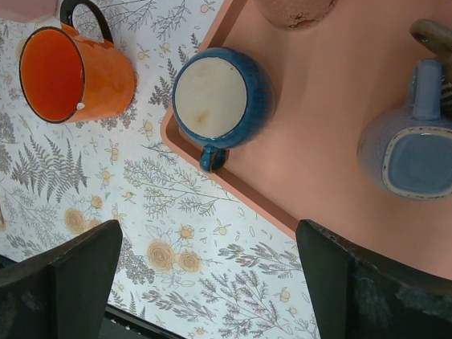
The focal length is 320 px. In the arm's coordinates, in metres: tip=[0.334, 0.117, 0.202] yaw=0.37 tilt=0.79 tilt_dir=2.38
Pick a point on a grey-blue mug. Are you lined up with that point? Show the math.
Grey-blue mug: at (411, 148)
Where the gripper would land, going straight down: (280, 178)
Offset right in the picture ≈ 0.094 m
Offset up in the picture ≈ 0.035 m
Picture right, in the arm's axes = (cos(yaw), sin(yaw)) = (cos(0.37), sin(0.37)) = (0.932, 0.362)
Picture up, in the arm's axes = (-sin(yaw), cos(yaw)) = (-0.362, 0.932)
Move = offset right × picture right + offset up × picture up = 0.094 × (0.932, 0.362) + 0.035 × (-0.362, 0.932) = (0.075, 0.067) m
Goal = tip + move = (0.334, 0.117) + (0.075, 0.067) = (0.409, 0.184) m
Distance to move = √(0.075² + 0.067²) = 0.101 m
Lined up (within 0.02 m)? 0.101 ≥ 0.02, so no
